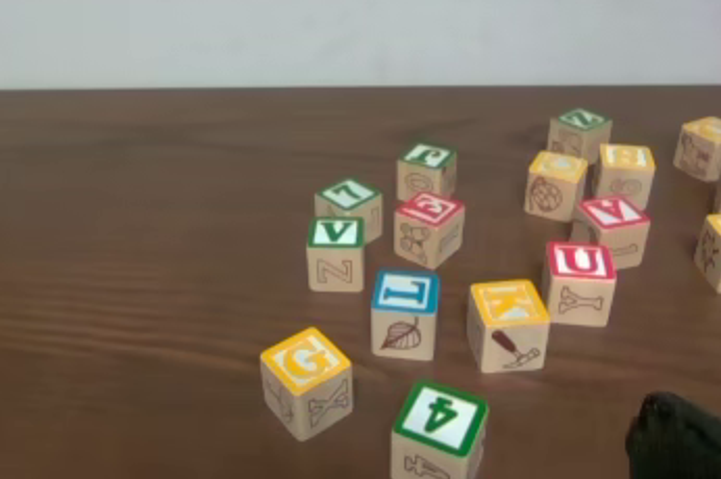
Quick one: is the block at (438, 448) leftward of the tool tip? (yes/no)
No.
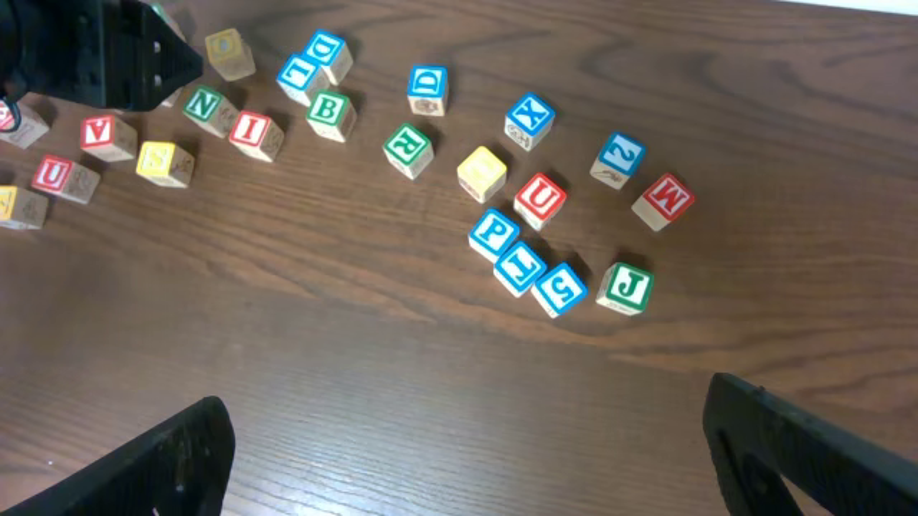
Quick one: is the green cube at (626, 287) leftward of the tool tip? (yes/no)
No.
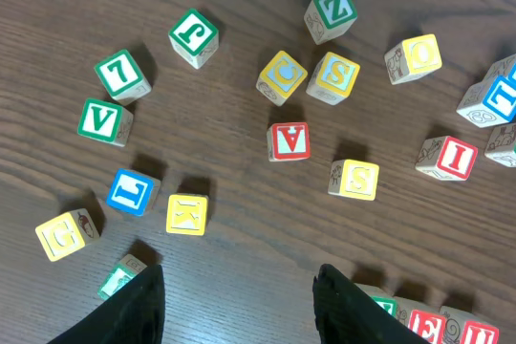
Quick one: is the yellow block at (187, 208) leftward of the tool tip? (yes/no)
Yes.
